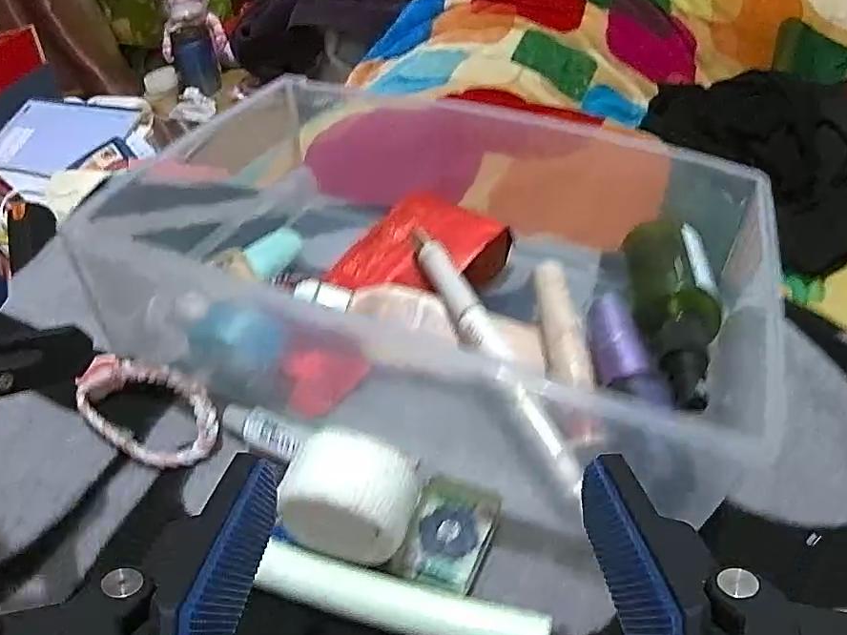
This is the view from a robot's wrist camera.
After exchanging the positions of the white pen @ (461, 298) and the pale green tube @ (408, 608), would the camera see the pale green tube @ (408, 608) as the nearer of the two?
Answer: No
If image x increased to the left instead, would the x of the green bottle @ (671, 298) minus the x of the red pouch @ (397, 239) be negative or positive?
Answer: Negative
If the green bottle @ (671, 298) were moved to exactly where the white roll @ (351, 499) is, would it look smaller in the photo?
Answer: No
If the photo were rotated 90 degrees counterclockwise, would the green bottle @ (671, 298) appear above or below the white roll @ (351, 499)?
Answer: Above
